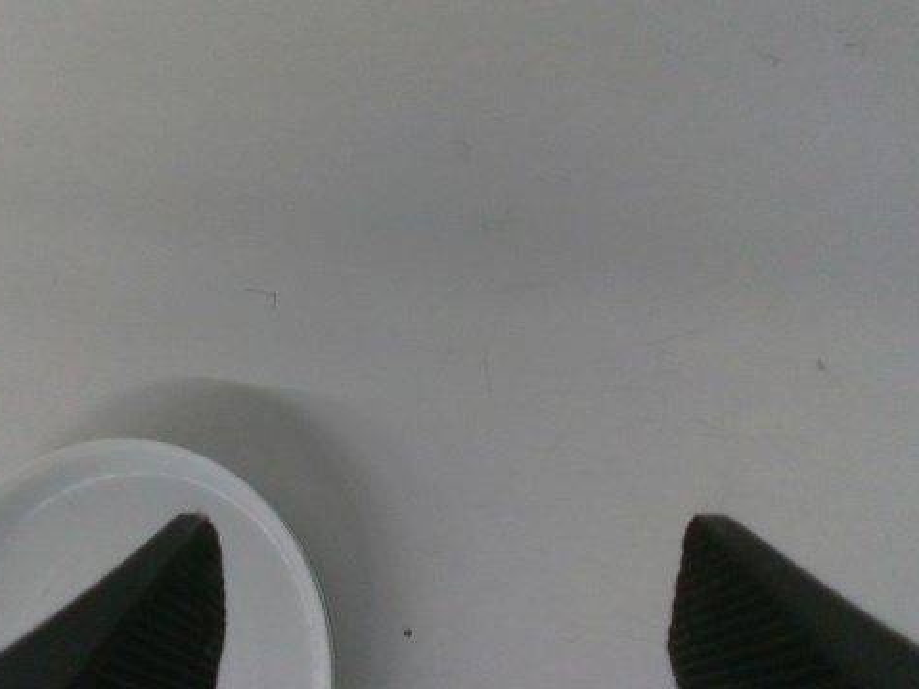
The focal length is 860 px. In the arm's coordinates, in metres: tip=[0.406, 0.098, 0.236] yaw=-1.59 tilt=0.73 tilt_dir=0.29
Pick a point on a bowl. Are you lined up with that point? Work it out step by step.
Bowl: pixel (39, 555)
Where the gripper would land, going straight down: (577, 626)
Gap right in the picture ≈ -0.231 m
Gap up in the picture ≈ 0.030 m
Picture right, in the arm's axes = (cos(yaw), sin(yaw)) = (cos(-1.59), sin(-1.59)) = (-0.019, -1.000)
Picture up, in the arm's axes = (-sin(yaw), cos(yaw)) = (1.000, -0.019)
Move = gap right × picture right + gap up × picture up = -0.231 × (-0.019, -1.000) + 0.030 × (1.000, -0.019) = (0.034, 0.230) m
Target = tip + move = (0.406, 0.098) + (0.034, 0.230) = (0.440, 0.328) m
Length of the move = √(0.034² + 0.230²) = 0.232 m
Lined up (within 0.02 m)? 0.232 ≥ 0.02, so no
